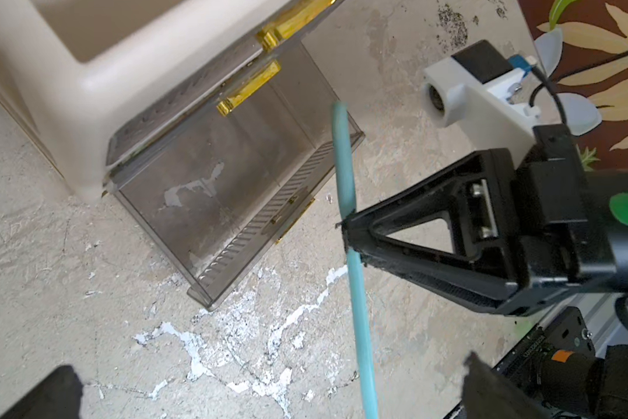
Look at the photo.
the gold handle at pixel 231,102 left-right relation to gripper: Left
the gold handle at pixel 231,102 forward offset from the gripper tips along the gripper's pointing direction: 6.0 in
